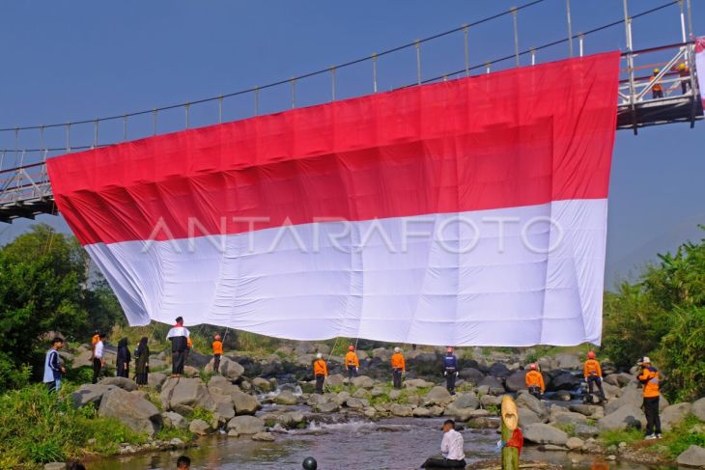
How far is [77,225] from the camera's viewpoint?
34594 millimetres

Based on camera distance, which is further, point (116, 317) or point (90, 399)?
point (116, 317)

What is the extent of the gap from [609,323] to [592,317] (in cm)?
840

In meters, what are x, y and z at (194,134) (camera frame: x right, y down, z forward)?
(-6.71, -4.27, 31.66)

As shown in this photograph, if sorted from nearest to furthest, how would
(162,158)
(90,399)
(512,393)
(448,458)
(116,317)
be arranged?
(448,458) < (90,399) < (512,393) < (162,158) < (116,317)

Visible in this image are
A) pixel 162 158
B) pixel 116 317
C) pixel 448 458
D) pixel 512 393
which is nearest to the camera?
pixel 448 458

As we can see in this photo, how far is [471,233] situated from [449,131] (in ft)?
11.9

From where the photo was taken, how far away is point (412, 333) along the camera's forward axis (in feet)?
85.2

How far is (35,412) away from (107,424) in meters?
1.91

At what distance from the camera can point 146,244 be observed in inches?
1299

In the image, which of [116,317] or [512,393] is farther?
[116,317]

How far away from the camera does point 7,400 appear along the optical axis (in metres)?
16.9

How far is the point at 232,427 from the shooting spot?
20.9 meters

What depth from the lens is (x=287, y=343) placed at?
2034 inches

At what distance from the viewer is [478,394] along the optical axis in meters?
25.5

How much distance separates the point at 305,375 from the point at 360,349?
54.1 ft

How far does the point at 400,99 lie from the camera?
88.4 ft

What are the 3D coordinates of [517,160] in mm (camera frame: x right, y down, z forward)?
(5457, -2465, 24672)

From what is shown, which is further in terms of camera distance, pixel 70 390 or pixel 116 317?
pixel 116 317

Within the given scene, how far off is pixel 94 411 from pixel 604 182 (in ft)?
53.2

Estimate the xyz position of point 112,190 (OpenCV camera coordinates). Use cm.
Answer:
(-1081, -200, 3353)

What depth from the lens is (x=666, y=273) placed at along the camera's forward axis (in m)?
24.7

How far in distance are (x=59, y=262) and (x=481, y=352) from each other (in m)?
26.7
